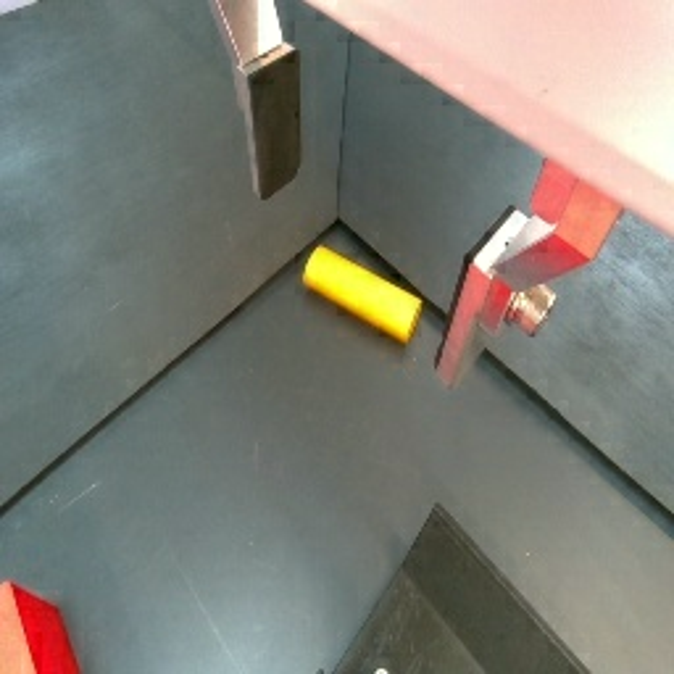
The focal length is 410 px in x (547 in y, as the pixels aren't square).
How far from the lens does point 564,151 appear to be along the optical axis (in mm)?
64

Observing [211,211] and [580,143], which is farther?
[211,211]

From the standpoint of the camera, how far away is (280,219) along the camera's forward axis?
37.6 centimetres

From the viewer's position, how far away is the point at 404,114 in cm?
37.7

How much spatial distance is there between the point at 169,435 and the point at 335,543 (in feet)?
0.451

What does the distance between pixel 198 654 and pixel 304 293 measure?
0.733ft

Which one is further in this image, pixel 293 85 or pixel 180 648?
pixel 180 648

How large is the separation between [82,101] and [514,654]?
38.5 centimetres

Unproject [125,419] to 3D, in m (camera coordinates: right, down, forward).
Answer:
(-0.157, 0.046, 0.315)

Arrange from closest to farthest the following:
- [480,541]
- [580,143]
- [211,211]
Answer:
[580,143] → [480,541] → [211,211]

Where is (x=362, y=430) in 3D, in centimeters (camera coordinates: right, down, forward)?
(2.5, 5.1, 31.3)

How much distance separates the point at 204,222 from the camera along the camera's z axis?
339 millimetres

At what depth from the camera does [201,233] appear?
33.8cm

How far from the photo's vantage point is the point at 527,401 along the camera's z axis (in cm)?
32.5

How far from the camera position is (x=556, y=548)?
0.273m

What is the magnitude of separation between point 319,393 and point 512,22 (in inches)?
10.81

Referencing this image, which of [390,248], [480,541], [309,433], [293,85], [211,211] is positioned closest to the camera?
[293,85]

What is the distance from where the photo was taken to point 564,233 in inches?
3.66

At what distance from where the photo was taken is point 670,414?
0.909 ft

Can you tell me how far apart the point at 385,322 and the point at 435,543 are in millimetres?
140

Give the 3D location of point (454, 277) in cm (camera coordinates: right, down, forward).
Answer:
(10.6, -4.0, 35.0)

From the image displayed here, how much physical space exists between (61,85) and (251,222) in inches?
5.97

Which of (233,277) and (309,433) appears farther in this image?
(233,277)
